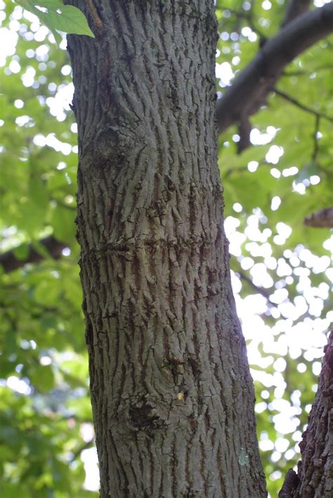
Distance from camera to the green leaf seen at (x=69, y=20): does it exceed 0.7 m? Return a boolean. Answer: True
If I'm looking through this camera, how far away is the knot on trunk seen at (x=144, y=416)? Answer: 1.19 m.
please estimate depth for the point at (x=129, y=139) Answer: 1.31 m.
